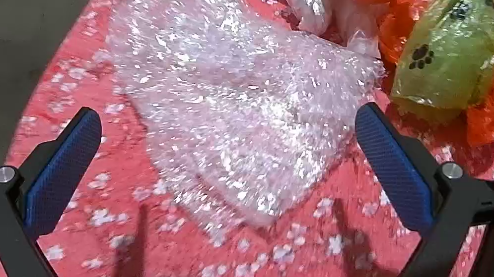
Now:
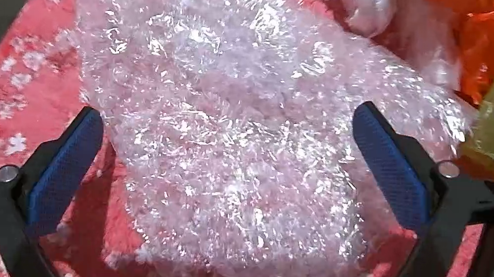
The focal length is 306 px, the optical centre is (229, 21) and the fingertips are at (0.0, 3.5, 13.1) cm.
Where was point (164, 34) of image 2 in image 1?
[169, 45]
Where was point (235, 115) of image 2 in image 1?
[215, 85]
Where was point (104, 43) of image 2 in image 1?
[129, 54]
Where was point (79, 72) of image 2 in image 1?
[112, 76]
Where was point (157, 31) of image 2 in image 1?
[164, 43]
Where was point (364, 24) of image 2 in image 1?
[308, 26]
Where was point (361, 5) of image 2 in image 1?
[304, 13]
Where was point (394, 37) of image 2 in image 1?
[339, 35]
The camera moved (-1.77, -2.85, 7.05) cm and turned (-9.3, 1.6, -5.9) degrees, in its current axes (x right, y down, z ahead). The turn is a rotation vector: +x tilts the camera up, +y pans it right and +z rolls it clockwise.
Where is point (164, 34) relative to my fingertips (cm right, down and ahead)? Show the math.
Match in image 1: (169, 45)
Lens distortion: small
With the camera's turn undone = (169, 45) rotated by (9.3, -1.6, 5.9) degrees = (160, -12)
Parallax in y = -12 - 34 = -46 px
Pixels from centre = -12 - 21 = -33 px
Depth = (focal length * move down - pixels from centre * move ahead) / parallax = (306 * (-2.85) - (-33) * 7.05) / (-46) = (-872.1 - (-232.65)) / (-46) = -639.45 / (-46) = 13.9 cm
Right of the camera = (x - centre x) * depth / focal length = (164 - 229) * 13.9 / 306 = -3.0 cm
Down from the camera = (y - centre y) * depth / focal length = (34 - 21) * 13.9 / 306 = 0.6 cm
Offset = (right, down, depth) - fingertips = (-3.0, 0.6, 13.9) - (0.0, 3.5, 13.1) = (-3.0, -2.9, 0.8) cm
If I closed now, would that point be between the fingertips? no
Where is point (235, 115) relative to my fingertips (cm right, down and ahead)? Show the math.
Match in image 1: (215, 85)
Lens distortion: small
With the camera's turn undone = (215, 85) rotated by (9.3, -1.6, 5.9) degrees = (203, 32)
Parallax in y = 32 - 115 = -83 px
Pixels from centre = 32 - 21 = 11 px
Depth = (focal length * move down - pixels from centre * move ahead) / parallax = (306 * (-2.85) - 11 * 7.05) / (-83) = (-872.1 - 77.55) / (-83) = -949.65 / (-83) = 11.4 cm
Right of the camera = (x - centre x) * depth / focal length = (235 - 229) * 11.4 / 306 = 0.2 cm
Down from the camera = (y - centre y) * depth / focal length = (115 - 21) * 11.4 / 306 = 3.5 cm
Offset = (right, down, depth) - fingertips = (0.2, 3.5, 11.4) - (0.0, 3.5, 13.1) = (0.2, 0.0, -1.7) cm
If I closed now, would that point be between the fingertips? yes
